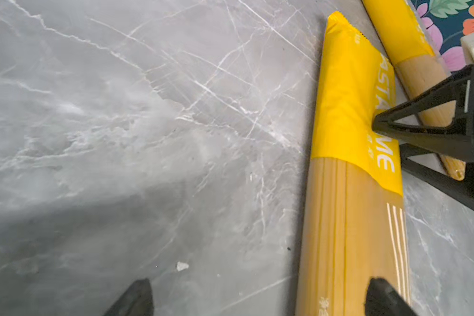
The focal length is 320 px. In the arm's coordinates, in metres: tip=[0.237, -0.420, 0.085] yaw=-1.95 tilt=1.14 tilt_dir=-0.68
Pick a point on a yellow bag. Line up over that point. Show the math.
Yellow bag: pixel (355, 246)
Spot straight below the gripper: (173, 315)
Offset right in the picture: about 0.093 m
Offset up in the picture: about 0.033 m
Picture right, in the arm's axes = (cos(yaw), sin(yaw)) = (cos(-1.95), sin(-1.95)) = (-0.370, -0.929)
Picture up, in the arm's axes = (-sin(yaw), cos(yaw)) = (0.929, -0.370)
Move = offset right * picture right + offset up * picture up = 0.093 * (-0.370, -0.929) + 0.033 * (0.929, -0.370) = (-0.004, -0.099) m
Goal = tip + move = (0.237, -0.420) + (-0.004, -0.099) = (0.233, -0.519) m
Distance to move = sqrt((-0.004)^2 + (-0.099)^2) = 0.099 m
Lined up to begin with (within 0.02 m)? 0.099 >= 0.02, so no
